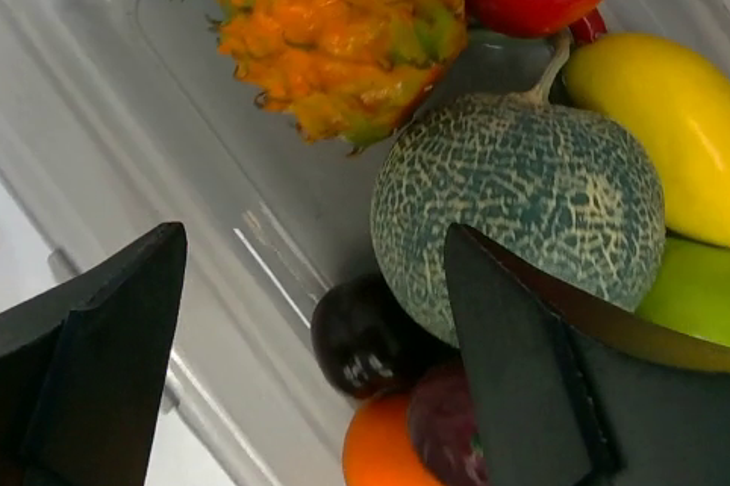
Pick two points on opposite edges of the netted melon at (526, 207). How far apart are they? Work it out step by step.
True span ≈ 11.2 cm
Edge pixels: (371, 237), (660, 182)
Span in the image = sqrt((660 - 371)^2 + (237 - 182)^2) = 294 px
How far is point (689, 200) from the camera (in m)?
0.26
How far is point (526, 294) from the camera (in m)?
0.10
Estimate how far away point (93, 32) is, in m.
0.34
